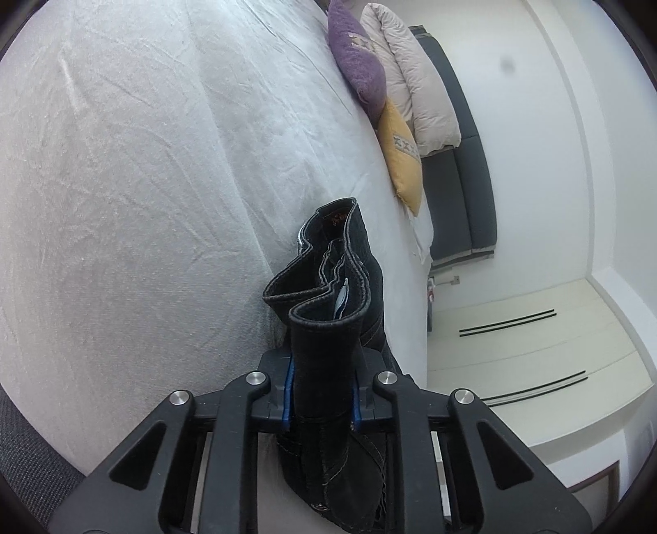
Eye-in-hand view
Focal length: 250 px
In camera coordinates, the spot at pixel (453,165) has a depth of 1.61 m.
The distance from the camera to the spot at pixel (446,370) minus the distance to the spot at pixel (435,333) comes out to -0.41 m.
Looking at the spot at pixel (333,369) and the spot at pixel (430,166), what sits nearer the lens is the spot at pixel (333,369).
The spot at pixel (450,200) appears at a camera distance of 1.71 m.
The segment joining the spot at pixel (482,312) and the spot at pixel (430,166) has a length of 1.44 m.
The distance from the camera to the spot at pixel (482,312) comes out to 2.03 m.
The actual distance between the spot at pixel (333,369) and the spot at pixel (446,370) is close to 2.00 m.
